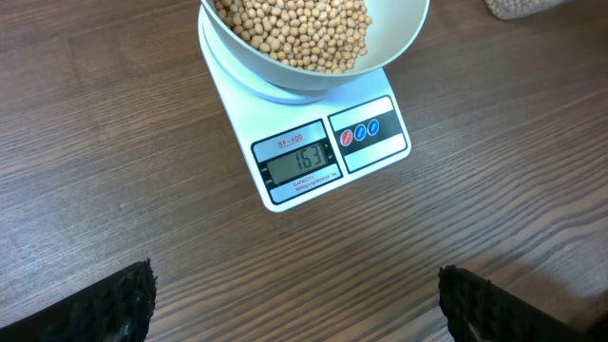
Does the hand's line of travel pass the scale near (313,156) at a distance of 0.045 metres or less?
Yes.
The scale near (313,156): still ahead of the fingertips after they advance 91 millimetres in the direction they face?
Yes.
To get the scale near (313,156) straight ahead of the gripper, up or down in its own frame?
Down.
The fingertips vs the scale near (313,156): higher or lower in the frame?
Lower.
